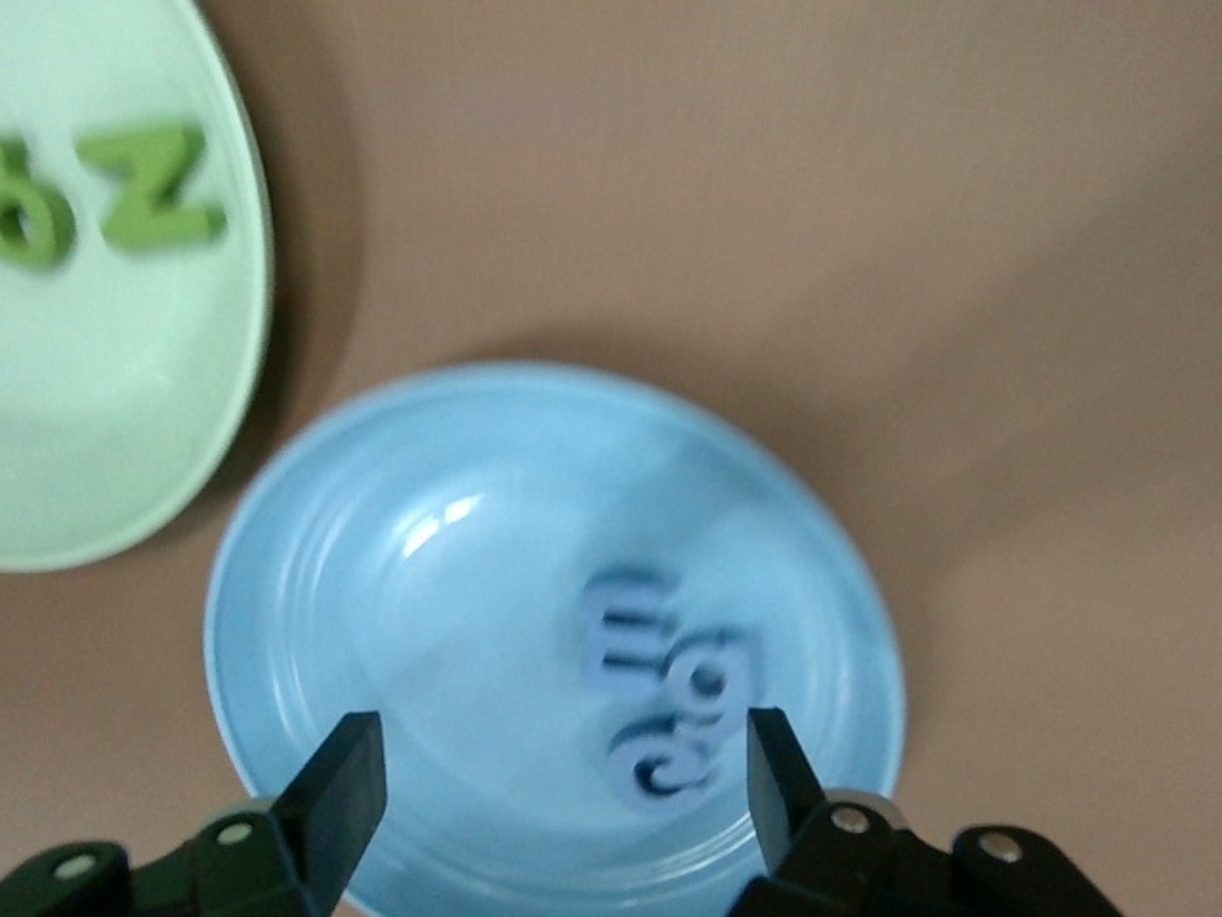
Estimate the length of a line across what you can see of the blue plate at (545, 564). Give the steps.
Real size ≈ 18.8 cm
Edges: (207, 640), (894, 640)
Apparent size = 894 − 207 = 687 px
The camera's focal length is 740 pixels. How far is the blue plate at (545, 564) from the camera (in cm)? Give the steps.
Depth = focal length × real size / apparent size = 740 × 18.8 / 687 = 20.3 cm
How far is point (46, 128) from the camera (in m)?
0.198
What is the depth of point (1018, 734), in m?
0.213
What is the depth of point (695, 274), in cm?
18.8
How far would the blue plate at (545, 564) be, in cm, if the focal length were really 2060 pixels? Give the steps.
Depth = focal length × real size / apparent size = 2060 × 18.8 / 687 = 56.4 cm
